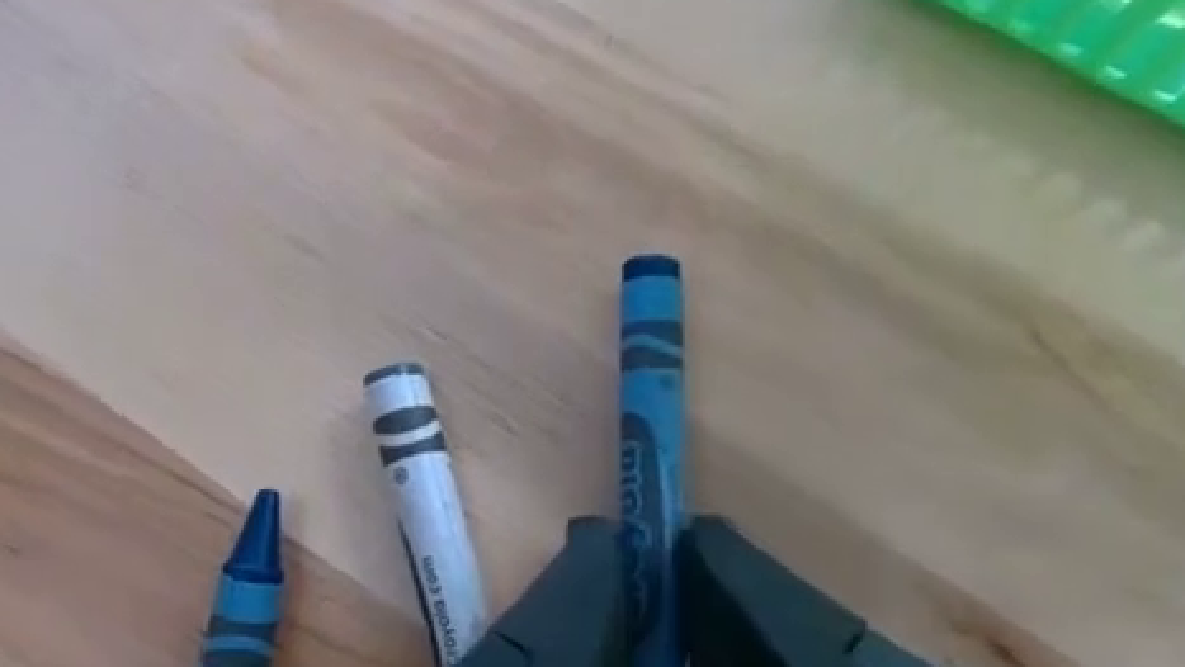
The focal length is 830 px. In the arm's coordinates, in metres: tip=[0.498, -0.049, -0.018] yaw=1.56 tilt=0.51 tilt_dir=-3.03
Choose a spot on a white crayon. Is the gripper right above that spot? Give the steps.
White crayon: pixel (422, 513)
Where the gripper would land: (664, 557)
Error right in the picture ≈ -0.029 m
Error up in the picture ≈ 0.005 m
Picture right, in the arm's axes = (cos(yaw), sin(yaw)) = (cos(1.56), sin(1.56)) = (0.011, 1.000)
Picture up, in the arm's axes = (-sin(yaw), cos(yaw)) = (-1.000, 0.011)
Move = error right × picture right + error up × picture up = -0.029 × (0.011, 1.000) + 0.005 × (-1.000, 0.011) = (-0.005, -0.029) m
New position = tip + move = (0.498, -0.049) + (-0.005, -0.029) = (0.493, -0.078) m
Distance to move = √((-0.005)² + (-0.029)²) = 0.029 m
Lined up (within 0.02 m)? 0.029 ≥ 0.02, so no
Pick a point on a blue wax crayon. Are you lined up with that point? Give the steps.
Blue wax crayon: pixel (648, 445)
Where the gripper would land: (664, 557)
Error right in the picture ≈ -0.002 m
Error up in the picture ≈ 0.013 m
Picture right, in the arm's axes = (cos(yaw), sin(yaw)) = (cos(1.56), sin(1.56)) = (0.011, 1.000)
Picture up, in the arm's axes = (-sin(yaw), cos(yaw)) = (-1.000, 0.011)
Move = error right × picture right + error up × picture up = -0.002 × (0.011, 1.000) + 0.013 × (-1.000, 0.011) = (-0.013, -0.002) m
New position = tip + move = (0.498, -0.049) + (-0.013, -0.002) = (0.485, -0.051) m
Distance to move = √((-0.013)² + (-0.002)²) = 0.013 m
Lined up (within 0.02 m)? 0.013 < 0.02, so yes
